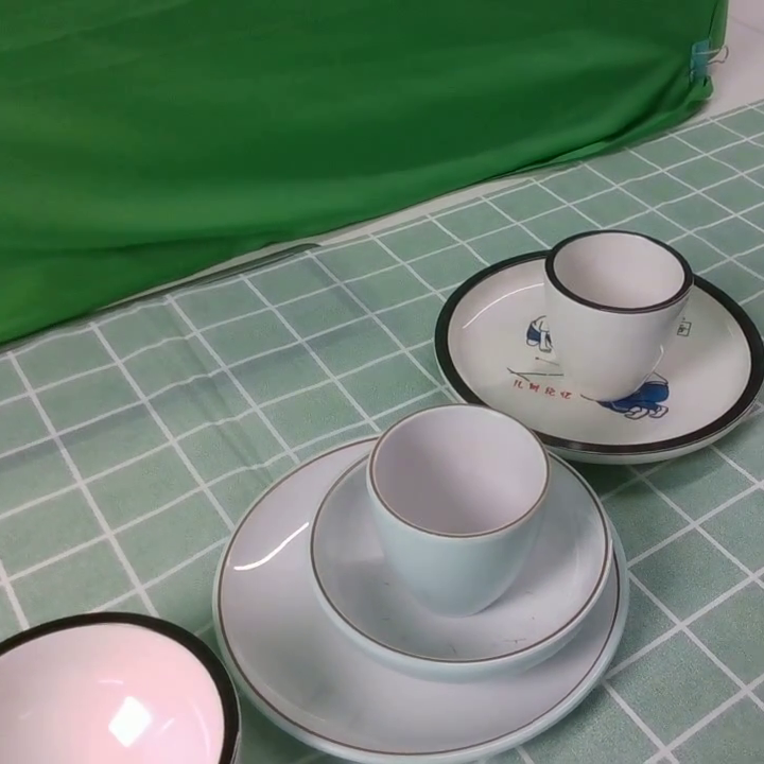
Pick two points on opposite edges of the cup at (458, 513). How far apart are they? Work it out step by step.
Physical span ≈ 8.9 cm
Edges: (458, 405), (458, 615)
Span in the image = 615 - 405 = 210 px
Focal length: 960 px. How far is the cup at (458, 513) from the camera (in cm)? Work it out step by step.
Distance from the camera = focal length · physical span / span in the image = 960 · 8.9 / 210 = 40.7 cm
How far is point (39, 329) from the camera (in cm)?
57.0
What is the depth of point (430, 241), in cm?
66.4
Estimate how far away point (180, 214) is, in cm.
59.4
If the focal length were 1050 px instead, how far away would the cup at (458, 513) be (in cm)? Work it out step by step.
Distance from the camera = focal length · physical span / span in the image = 1050 · 8.9 / 210 = 44.5 cm
